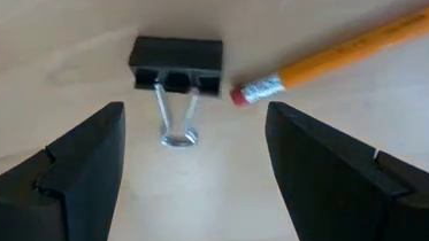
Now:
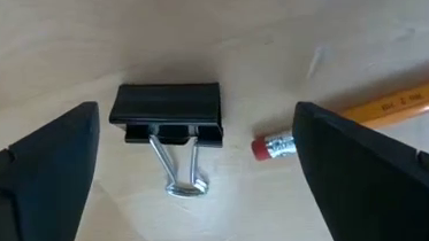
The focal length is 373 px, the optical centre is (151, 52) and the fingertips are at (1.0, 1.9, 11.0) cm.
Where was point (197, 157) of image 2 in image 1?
[192, 108]
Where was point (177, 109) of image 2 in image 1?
[182, 59]
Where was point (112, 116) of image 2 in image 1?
[130, 62]
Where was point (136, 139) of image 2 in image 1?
[143, 85]
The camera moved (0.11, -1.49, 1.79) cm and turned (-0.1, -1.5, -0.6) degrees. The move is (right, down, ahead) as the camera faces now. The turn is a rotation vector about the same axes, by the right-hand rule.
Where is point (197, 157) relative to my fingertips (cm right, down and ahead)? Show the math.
In image 1: (192, 108)
Lens distortion: small
Without the rotation = (192, 108) rotated by (0.1, 1.5, 0.6) degrees = (201, 108)
Shift in y = 108 - 157 = -49 px
Pixels from centre = 108 - 52 = 56 px
Depth = (focal length * move down - pixels from centre * move ahead) / shift = (373 * (-1.49) - 56 * 1.79) / (-49) = (-555.77 - 100.24) / (-49) = -656.01 / (-49) = 13.4 cm
Right of the camera = (x - centre x) * depth / focal length = (197 - 151) * 13.4 / 373 = 1.7 cm
Down from the camera = (y - centre y) * depth / focal length = (157 - 52) * 13.4 / 373 = 3.8 cm
Offset = (right, down, depth) - fingertips = (1.7, 3.8, 13.4) - (1.0, 1.9, 11.0) = (0.7, 1.9, 2.4) cm
Would closing now pinch that exact spot? no
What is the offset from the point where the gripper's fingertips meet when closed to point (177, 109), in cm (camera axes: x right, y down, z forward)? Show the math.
In image 1: (182, 59)
Lens distortion: small
Without the rotation = (182, 59) rotated by (0.1, 1.5, 0.6) degrees = (192, 59)
Shift in y = 59 - 109 = -50 px
Pixels from centre = 59 - 52 = 7 px
Depth = (focal length * move down - pixels from centre * move ahead) / shift = (373 * (-1.49) - 7 * 1.79) / (-50) = (-555.77 - 12.53) / (-50) = -568.3 / (-50) = 11.4 cm
Right of the camera = (x - centre x) * depth / focal length = (177 - 151) * 11.4 / 373 = 0.8 cm
Down from the camera = (y - centre y) * depth / focal length = (109 - 52) * 11.4 / 373 = 1.7 cm
Offset = (right, down, depth) - fingertips = (0.8, 1.7, 11.4) - (1.0, 1.9, 11.0) = (-0.2, -0.2, 0.4) cm
Would closing now pinch that exact spot? yes
